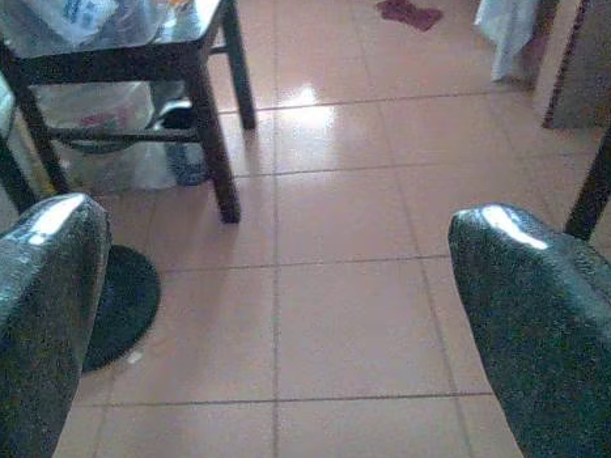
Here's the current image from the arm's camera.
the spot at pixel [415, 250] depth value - 103.2 cm
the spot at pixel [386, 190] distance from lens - 115.0 cm
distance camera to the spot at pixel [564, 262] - 7.6 cm
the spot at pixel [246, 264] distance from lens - 102.9 cm
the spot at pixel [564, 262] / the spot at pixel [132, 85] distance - 107.8 cm
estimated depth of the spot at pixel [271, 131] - 132.5 cm
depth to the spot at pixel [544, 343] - 7.5 cm
